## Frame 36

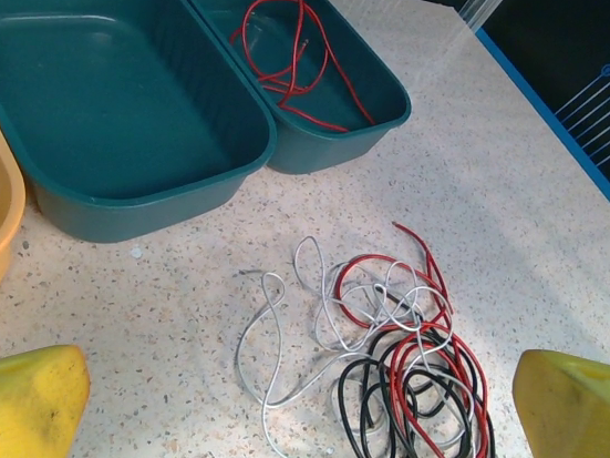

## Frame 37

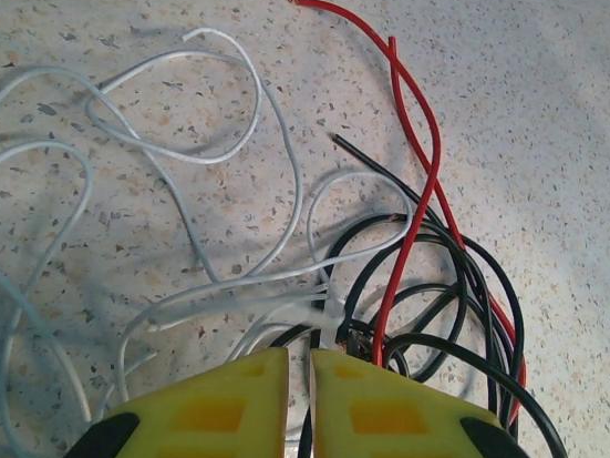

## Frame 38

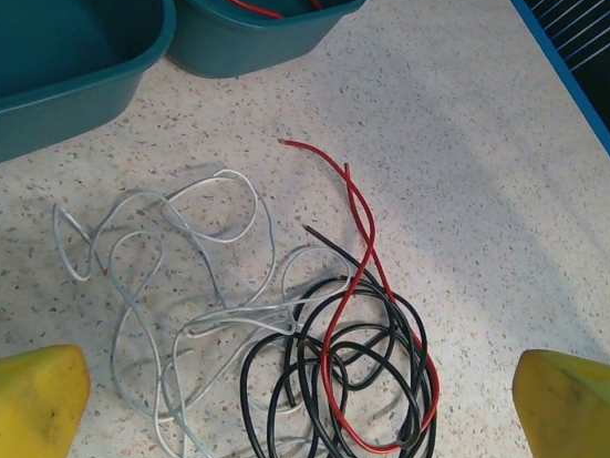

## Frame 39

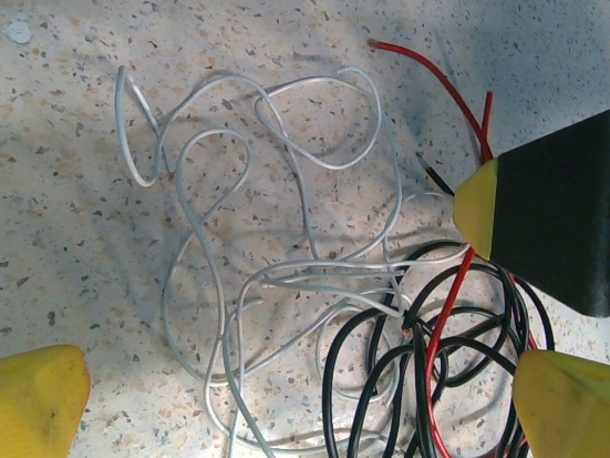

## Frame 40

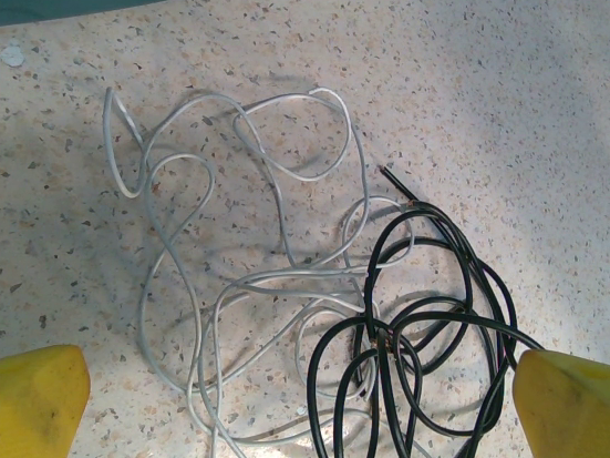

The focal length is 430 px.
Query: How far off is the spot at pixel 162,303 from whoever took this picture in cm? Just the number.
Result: 16.1
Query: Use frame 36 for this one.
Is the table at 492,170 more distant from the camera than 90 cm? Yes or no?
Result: no
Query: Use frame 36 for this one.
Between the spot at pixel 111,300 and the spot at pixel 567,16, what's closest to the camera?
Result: spot at pixel 111,300
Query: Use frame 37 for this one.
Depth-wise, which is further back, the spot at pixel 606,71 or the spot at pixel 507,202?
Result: spot at pixel 606,71
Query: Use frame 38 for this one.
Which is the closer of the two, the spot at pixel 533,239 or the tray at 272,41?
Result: tray at 272,41
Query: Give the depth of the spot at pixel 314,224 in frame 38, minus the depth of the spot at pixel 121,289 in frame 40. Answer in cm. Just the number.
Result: 12.7
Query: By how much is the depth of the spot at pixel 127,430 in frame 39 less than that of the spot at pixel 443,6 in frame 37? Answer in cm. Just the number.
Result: 9.8
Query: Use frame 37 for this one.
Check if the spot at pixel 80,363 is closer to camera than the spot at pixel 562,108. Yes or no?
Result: yes
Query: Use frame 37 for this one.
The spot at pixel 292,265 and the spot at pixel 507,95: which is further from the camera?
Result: spot at pixel 507,95
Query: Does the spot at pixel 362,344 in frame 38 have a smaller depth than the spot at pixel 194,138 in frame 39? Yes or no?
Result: no
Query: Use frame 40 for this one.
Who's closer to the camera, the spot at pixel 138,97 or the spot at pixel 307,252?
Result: spot at pixel 138,97
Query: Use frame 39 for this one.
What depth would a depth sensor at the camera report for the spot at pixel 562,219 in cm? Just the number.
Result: 12.8
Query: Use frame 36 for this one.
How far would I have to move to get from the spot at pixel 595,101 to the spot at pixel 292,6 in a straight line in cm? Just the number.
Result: 52.1
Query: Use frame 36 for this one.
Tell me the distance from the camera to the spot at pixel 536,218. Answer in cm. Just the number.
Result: 51.3
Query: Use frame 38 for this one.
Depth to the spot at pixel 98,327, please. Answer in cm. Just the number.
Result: 19.9
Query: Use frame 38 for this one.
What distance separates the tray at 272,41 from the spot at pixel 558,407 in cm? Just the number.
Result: 23.8
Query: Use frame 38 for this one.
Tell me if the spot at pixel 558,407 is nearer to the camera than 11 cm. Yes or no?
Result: yes
